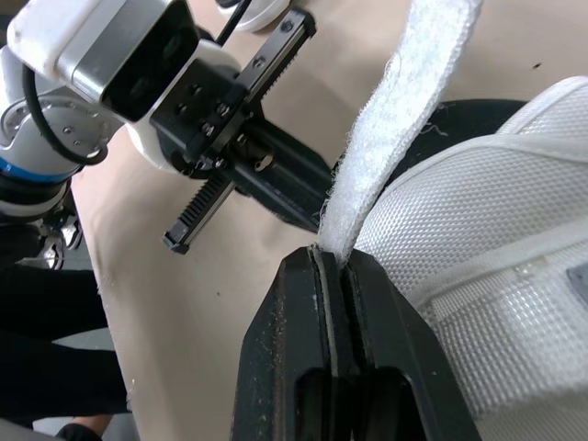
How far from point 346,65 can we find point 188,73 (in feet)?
0.340

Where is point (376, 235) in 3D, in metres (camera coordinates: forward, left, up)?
(0.090, -0.020, -0.004)

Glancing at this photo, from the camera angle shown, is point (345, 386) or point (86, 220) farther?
point (86, 220)

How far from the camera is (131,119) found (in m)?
0.134

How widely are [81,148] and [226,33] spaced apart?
0.346 feet

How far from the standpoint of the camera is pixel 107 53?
111 mm

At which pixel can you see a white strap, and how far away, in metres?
[395, 129], 0.076 metres

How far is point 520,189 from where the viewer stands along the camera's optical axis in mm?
87

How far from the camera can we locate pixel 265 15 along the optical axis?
0.818 feet

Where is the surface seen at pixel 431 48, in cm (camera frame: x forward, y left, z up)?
(6.8, -2.6, 3.3)

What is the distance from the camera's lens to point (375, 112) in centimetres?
8.0

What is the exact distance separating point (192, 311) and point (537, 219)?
0.191 meters

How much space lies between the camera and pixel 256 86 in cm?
14.9

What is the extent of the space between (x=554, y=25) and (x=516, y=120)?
0.082m

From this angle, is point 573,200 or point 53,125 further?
point 53,125

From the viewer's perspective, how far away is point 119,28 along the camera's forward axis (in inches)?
4.38

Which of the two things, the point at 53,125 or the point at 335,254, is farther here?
the point at 53,125

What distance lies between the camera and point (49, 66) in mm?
113
